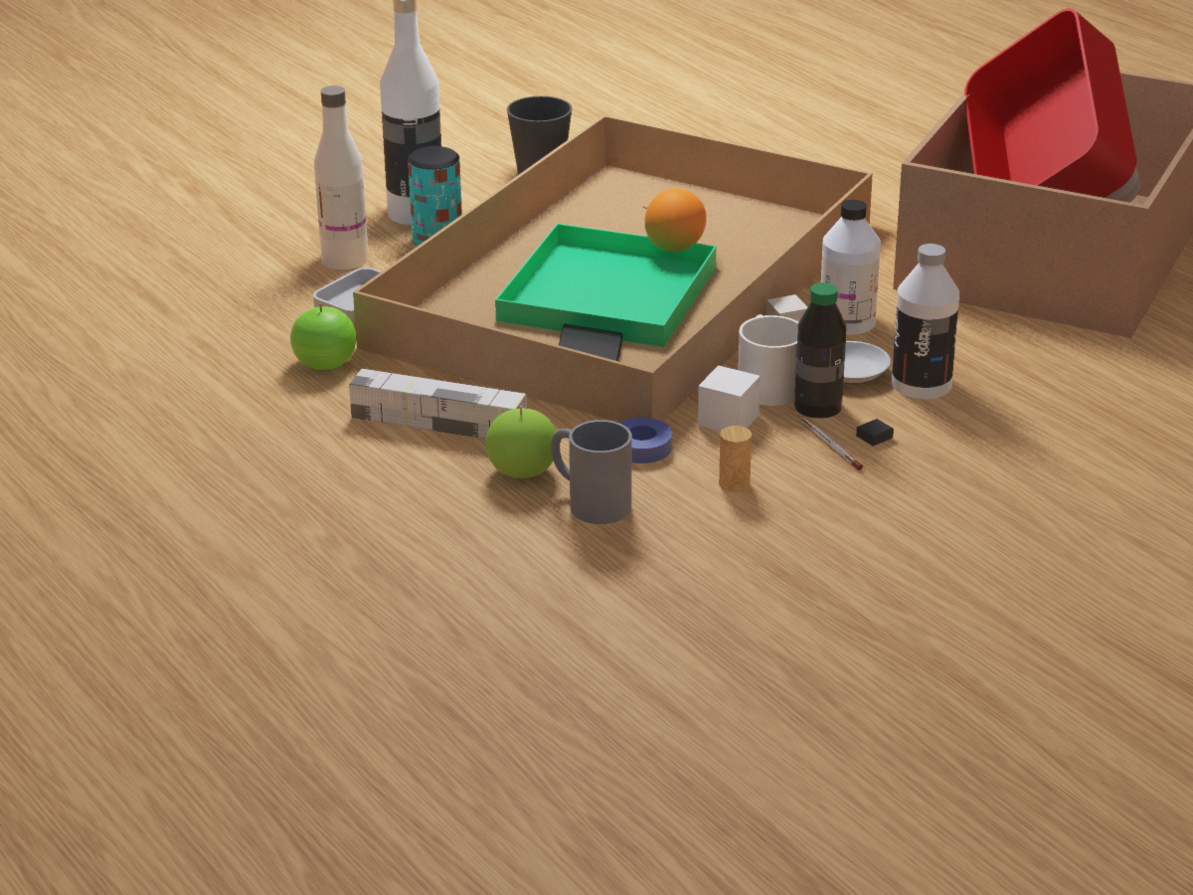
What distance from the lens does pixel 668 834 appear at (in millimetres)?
1950

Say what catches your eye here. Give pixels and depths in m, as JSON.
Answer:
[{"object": "cube", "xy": [728, 399], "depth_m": 2.500}, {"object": "mug", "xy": [597, 469], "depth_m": 2.332}]

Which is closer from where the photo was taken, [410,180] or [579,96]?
[410,180]

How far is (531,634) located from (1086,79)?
114.3 centimetres

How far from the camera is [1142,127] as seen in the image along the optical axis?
2.989 meters

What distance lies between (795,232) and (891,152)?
0.300 meters

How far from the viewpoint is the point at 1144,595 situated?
7.382 ft

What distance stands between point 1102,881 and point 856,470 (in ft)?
2.188

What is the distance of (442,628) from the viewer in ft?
7.251

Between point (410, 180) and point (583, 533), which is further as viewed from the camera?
point (410, 180)

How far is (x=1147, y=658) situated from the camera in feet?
7.087

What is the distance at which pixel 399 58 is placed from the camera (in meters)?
2.882

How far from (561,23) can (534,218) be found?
722 mm

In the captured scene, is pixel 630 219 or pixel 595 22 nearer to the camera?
pixel 630 219

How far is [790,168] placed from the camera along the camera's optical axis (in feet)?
9.797

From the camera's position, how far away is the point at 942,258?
99.14 inches

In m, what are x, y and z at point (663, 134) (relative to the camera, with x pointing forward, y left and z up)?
(3.063, -0.091, 0.423)

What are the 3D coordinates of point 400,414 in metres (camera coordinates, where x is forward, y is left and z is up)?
(2.533, 0.220, 0.037)
